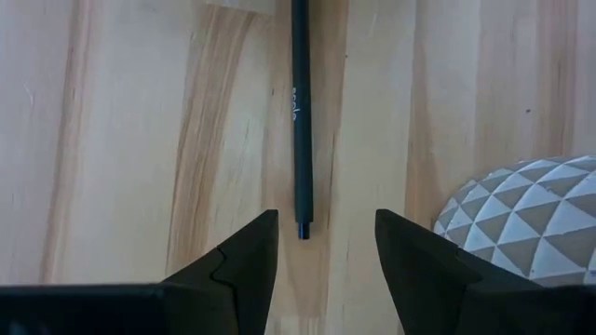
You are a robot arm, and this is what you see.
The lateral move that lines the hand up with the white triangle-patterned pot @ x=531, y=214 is 86 millimetres right.
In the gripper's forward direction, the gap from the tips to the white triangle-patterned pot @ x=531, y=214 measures 15 millimetres.
